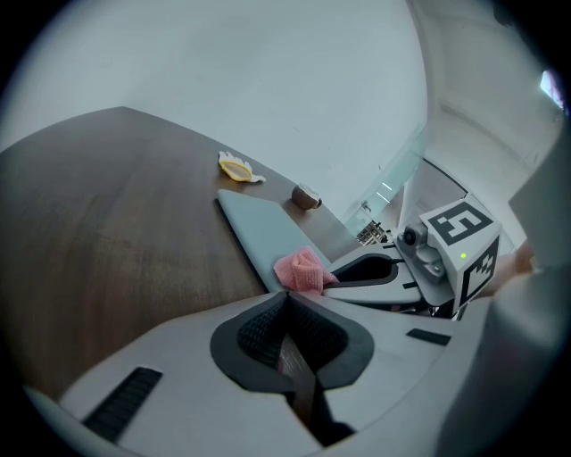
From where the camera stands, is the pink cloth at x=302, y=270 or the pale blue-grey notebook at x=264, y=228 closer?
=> the pink cloth
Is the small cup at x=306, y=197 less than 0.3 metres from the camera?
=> nope
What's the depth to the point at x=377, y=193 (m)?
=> 1.535 metres
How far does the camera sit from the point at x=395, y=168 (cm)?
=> 141.0 centimetres
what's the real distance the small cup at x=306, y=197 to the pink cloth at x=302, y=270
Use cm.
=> 37.2 centimetres
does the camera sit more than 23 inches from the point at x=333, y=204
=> yep
